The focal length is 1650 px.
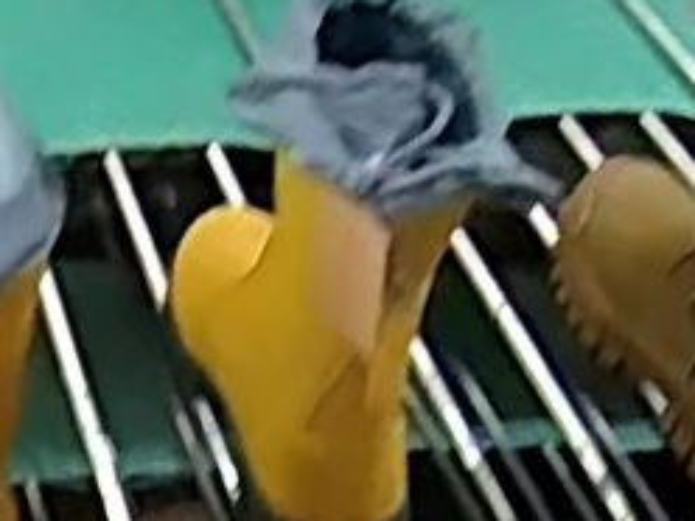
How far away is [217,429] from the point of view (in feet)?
3.236

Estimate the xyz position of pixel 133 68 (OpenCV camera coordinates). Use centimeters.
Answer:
(-17.1, -15.3, 133.1)

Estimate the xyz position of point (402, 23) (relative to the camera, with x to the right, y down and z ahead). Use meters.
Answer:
(0.027, -0.118, 0.841)

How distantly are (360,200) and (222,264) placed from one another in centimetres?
28.8

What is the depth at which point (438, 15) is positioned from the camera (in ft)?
2.721

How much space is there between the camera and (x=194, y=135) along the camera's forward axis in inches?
50.12

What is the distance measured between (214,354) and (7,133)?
0.302 m

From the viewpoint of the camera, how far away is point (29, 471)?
139.2 centimetres

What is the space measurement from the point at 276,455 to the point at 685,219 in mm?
374

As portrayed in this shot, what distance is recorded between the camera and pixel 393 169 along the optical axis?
2.293 feet

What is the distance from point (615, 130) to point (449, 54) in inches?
21.84

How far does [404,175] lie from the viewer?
0.702 m

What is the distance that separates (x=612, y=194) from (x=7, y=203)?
1.947 ft

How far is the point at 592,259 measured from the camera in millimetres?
1110

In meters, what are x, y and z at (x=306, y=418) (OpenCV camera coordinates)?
(-0.020, 0.078, 0.810)

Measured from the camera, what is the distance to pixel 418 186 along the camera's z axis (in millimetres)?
705

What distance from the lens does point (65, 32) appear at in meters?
1.354
